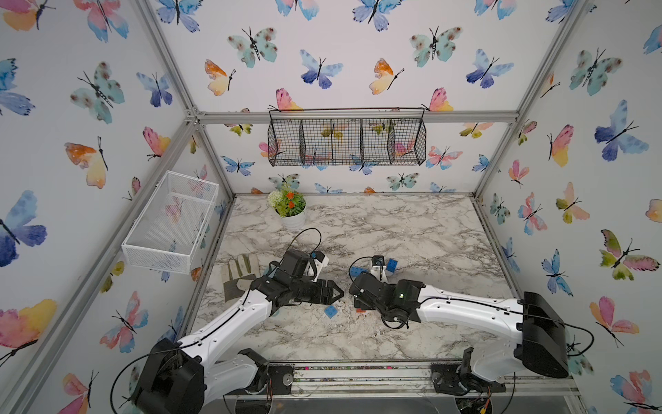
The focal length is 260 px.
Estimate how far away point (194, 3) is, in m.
0.717
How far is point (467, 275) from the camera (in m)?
0.972
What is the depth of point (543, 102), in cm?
86.7
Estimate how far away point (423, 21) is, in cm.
75.2
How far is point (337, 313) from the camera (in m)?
0.879
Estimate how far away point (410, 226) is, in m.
1.113
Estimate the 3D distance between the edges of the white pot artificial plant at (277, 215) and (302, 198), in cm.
11.5
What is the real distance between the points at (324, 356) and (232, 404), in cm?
27.7
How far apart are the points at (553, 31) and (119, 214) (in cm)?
130.1
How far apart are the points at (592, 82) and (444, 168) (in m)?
0.529
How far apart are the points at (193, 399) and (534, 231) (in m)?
1.065
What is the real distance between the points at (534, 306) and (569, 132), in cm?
62.0
